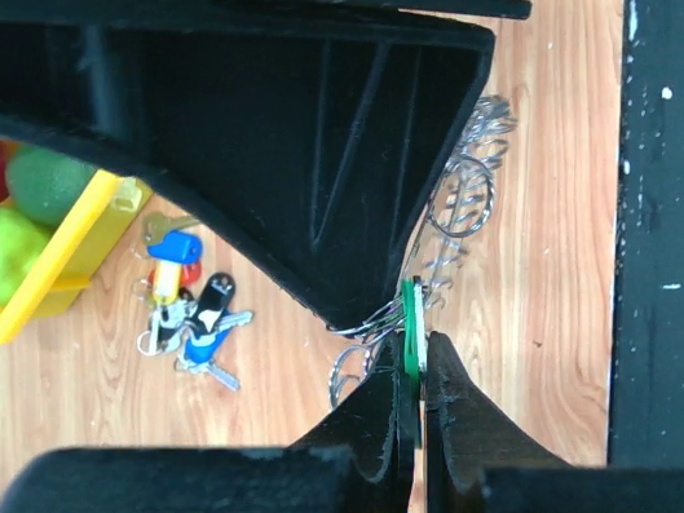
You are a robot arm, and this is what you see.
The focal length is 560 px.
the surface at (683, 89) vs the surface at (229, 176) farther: The surface at (683, 89)
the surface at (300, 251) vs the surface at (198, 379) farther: The surface at (198, 379)
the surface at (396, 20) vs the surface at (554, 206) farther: The surface at (554, 206)
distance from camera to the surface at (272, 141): 10.1 centimeters
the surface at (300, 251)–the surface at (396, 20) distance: 4.9 centimeters
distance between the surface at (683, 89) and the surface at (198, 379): 37.3 centimeters
